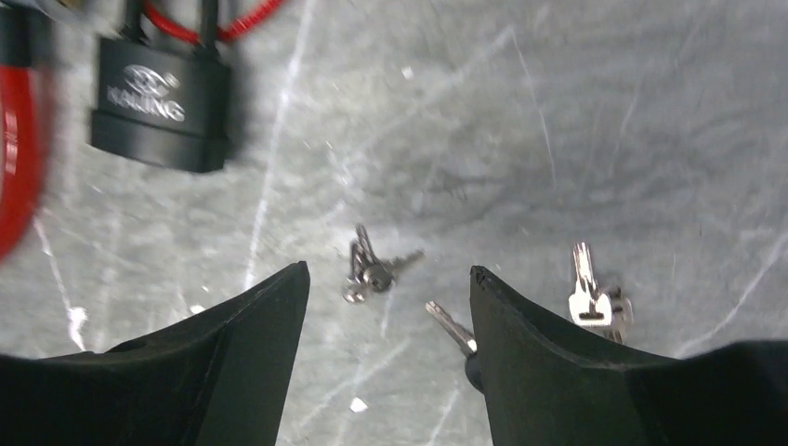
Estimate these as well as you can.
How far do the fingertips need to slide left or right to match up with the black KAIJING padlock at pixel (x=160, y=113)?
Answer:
left 9.5cm
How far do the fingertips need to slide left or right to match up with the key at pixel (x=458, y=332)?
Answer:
right 3.5cm
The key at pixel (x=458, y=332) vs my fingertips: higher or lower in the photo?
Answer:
lower
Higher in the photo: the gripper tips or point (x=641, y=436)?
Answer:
the gripper tips
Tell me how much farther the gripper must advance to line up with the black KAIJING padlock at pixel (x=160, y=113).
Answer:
5.9cm
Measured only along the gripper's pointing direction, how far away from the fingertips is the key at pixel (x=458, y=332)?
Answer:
0.9cm
